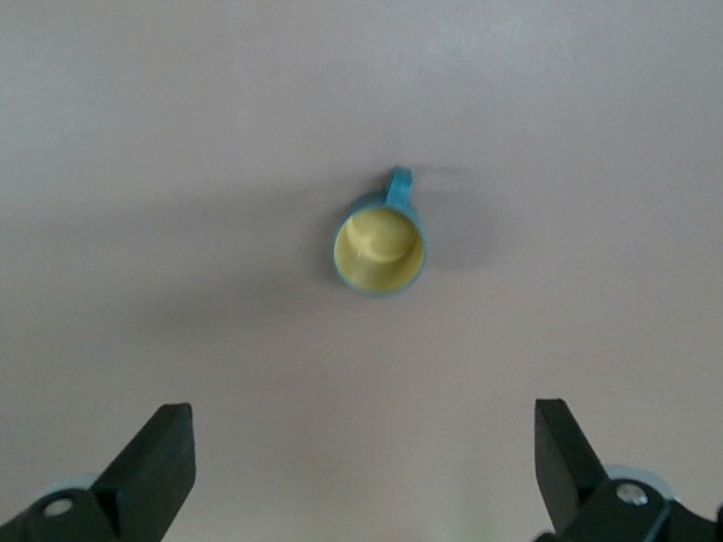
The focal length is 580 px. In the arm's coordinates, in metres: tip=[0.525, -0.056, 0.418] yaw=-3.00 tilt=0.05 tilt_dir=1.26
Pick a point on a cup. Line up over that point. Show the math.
Cup: pixel (380, 235)
Where the gripper would land: (396, 197)
Error right in the picture ~ -0.017 m
Error up in the picture ~ -0.044 m
Picture right, in the arm's axes = (cos(yaw), sin(yaw)) = (cos(-3.00), sin(-3.00)) = (-0.990, -0.141)
Picture up, in the arm's axes = (-sin(yaw), cos(yaw)) = (0.141, -0.990)
Move = error right * picture right + error up * picture up = -0.017 * (-0.990, -0.141) + (-0.044) * (0.141, -0.990) = (0.011, 0.046) m
Target = tip + move = (0.525, -0.056) + (0.011, 0.046) = (0.536, -0.010) m
Distance to move = sqrt(0.011**2 + 0.046**2) = 0.047 m
Lined up to begin with (within 0.02 m)? 0.047 >= 0.02, so no
